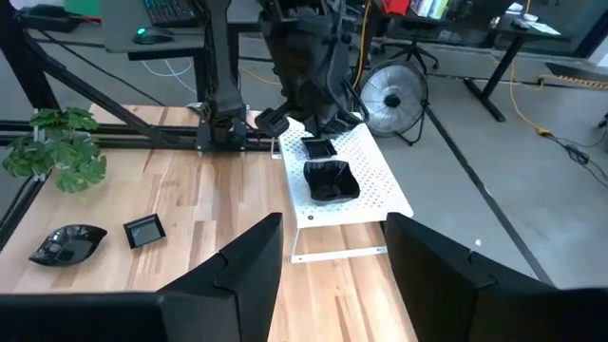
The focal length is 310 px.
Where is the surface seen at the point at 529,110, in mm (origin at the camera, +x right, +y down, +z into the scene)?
(2241, -610, 3110)

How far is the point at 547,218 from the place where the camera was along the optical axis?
6.727 feet

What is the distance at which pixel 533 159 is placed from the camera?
2.512 metres

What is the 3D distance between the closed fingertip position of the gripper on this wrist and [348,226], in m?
0.597

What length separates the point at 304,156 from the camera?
629 millimetres

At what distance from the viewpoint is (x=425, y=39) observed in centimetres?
375.9

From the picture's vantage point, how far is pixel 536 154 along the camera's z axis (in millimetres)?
2561

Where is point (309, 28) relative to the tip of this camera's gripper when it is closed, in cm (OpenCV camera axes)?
(-1.1, -19.8, 27.7)

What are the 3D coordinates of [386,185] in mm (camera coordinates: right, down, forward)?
(151, 30, 608)

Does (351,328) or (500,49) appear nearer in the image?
(351,328)

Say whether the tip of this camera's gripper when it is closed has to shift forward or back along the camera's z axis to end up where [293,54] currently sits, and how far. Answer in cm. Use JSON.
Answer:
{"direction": "forward", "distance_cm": 30.2}

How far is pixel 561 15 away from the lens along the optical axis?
3.818 metres

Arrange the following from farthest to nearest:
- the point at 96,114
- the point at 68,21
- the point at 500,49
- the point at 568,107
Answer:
1. the point at 500,49
2. the point at 568,107
3. the point at 68,21
4. the point at 96,114

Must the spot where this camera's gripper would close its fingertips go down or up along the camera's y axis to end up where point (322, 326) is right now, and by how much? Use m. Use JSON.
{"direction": "down", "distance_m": 0.251}

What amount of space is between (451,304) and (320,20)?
1.271 ft

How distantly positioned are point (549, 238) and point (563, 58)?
146.26 inches

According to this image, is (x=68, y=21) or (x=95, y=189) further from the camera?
(x=68, y=21)

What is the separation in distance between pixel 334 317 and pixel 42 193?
0.640 meters

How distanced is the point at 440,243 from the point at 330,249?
58.4 cm

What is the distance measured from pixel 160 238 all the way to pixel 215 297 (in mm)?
620

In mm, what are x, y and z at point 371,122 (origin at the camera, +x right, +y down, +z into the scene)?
(437, -341, 2170)

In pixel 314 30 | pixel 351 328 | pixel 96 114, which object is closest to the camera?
pixel 314 30

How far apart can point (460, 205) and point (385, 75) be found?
3.258 feet

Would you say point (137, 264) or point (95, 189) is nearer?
point (137, 264)

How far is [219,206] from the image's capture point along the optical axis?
676 millimetres

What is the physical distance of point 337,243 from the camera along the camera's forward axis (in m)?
0.656

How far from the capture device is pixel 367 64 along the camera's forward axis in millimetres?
3012
